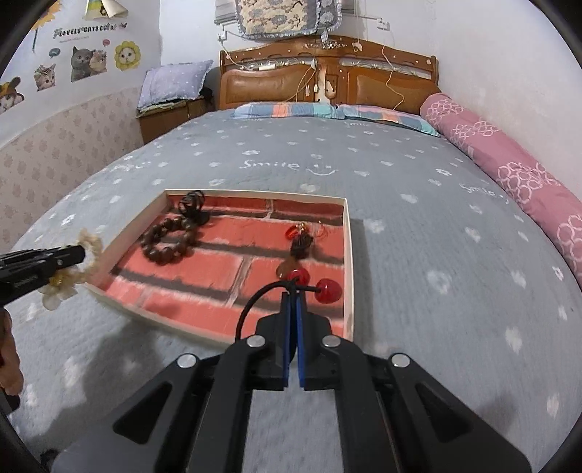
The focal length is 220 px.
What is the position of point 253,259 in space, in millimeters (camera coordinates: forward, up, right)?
(278, -26, -48)

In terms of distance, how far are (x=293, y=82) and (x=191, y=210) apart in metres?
1.55

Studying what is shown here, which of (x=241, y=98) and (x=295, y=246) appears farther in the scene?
(x=241, y=98)

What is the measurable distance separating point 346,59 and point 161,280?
6.191 feet

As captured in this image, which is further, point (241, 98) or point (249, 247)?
point (241, 98)

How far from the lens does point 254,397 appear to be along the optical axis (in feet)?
0.50

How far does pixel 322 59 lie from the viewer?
4.311ft

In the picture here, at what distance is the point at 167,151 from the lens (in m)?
0.73

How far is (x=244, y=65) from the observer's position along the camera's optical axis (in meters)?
1.43

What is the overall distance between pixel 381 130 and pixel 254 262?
1019mm

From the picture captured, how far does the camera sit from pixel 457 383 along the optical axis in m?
0.14

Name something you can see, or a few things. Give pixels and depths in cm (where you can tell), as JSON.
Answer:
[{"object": "pink bolster", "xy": [509, 171]}, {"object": "wooden headboard", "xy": [327, 80], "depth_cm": 135.1}, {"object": "grey bedspread", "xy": [437, 255], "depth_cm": 27.7}]

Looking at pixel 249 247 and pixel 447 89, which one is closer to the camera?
pixel 249 247

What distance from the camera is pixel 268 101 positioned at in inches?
57.58

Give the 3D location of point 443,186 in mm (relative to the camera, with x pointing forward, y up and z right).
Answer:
(468, 134, 388)

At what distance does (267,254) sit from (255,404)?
0.592 feet

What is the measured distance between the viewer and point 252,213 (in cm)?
35.8

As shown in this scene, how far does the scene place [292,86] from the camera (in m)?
1.39
